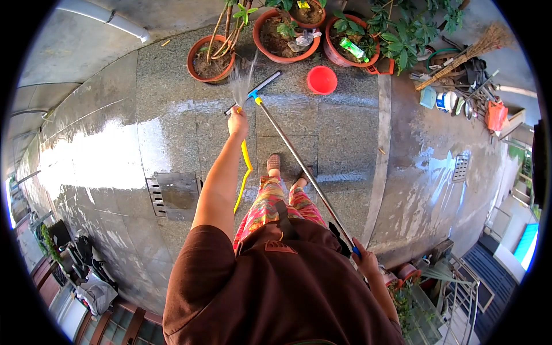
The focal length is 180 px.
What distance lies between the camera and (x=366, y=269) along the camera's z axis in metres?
0.427

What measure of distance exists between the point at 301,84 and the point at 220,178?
101.6cm

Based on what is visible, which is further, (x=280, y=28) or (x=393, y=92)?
(x=393, y=92)

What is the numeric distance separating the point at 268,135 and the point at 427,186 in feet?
6.554

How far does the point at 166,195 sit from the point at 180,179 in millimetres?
234

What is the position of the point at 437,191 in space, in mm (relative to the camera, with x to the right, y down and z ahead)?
(2111, 377, 1561)

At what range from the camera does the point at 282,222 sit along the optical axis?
1.443ft

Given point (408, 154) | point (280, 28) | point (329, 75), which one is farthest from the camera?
point (408, 154)

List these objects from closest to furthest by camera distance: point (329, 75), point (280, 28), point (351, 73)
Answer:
point (280, 28) → point (329, 75) → point (351, 73)

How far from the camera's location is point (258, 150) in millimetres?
1262

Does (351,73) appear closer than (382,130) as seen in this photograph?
Yes

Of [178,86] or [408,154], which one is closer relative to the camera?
[178,86]

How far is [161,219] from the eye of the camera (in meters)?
1.323

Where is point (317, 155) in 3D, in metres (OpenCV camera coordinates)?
(0.303, -0.057, 1.298)

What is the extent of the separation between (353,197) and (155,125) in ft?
5.720

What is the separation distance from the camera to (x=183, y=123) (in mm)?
1174

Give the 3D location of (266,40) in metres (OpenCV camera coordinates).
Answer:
(-0.057, -0.729, 0.863)

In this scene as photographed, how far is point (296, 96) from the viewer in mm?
1181

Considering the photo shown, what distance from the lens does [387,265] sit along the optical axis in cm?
176.1

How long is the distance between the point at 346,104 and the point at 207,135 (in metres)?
1.061

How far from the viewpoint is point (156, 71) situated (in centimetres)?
103.0

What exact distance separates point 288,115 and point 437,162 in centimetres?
192.7

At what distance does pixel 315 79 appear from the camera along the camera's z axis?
102.1cm
